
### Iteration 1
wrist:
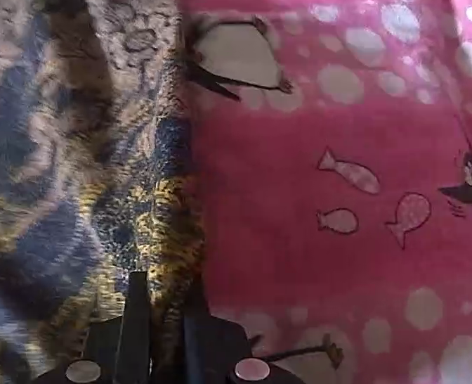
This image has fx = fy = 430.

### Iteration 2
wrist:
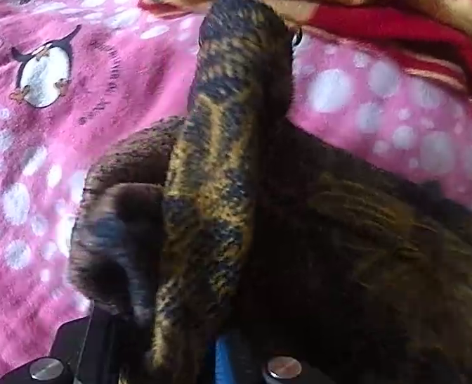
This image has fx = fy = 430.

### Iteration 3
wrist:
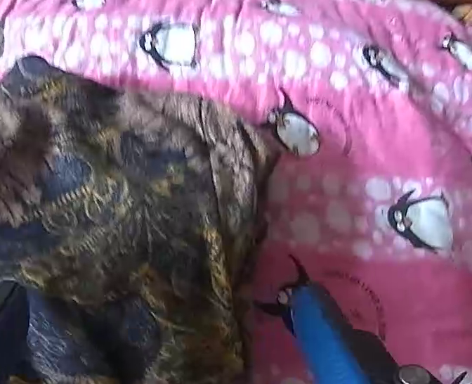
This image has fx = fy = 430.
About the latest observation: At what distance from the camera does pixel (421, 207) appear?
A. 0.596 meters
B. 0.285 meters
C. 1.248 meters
B
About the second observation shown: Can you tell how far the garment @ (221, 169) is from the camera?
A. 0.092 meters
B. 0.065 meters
A
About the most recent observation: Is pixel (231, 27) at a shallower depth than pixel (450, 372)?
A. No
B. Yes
A
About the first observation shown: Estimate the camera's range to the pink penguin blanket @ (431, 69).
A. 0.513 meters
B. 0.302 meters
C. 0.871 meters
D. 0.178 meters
D
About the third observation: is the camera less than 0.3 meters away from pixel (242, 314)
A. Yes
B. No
A
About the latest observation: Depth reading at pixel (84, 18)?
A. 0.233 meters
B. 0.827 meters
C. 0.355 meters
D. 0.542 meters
C
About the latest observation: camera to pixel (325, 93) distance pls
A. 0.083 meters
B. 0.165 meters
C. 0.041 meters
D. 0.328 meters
D
